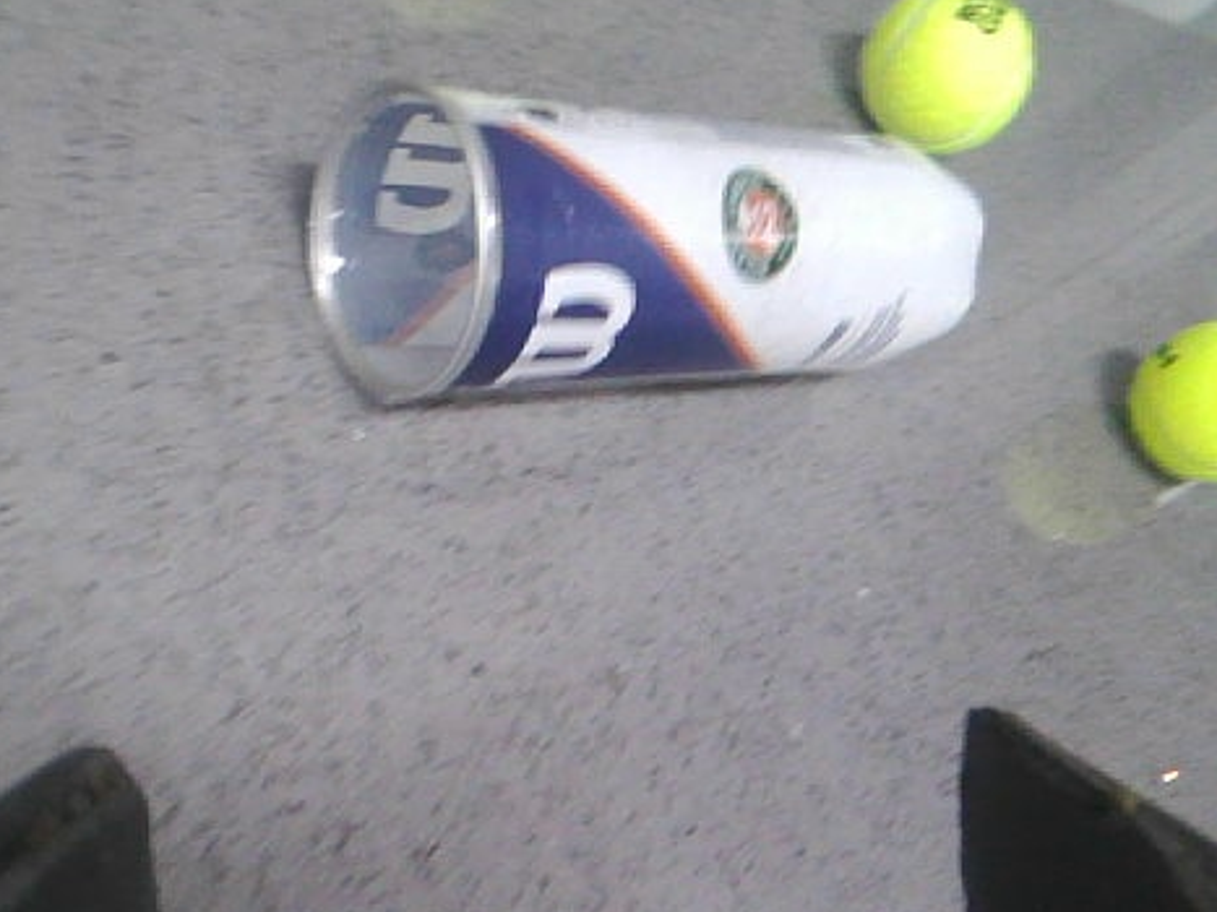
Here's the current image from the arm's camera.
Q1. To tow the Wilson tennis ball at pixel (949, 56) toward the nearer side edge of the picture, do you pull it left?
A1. No.

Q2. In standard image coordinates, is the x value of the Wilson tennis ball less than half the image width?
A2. No.

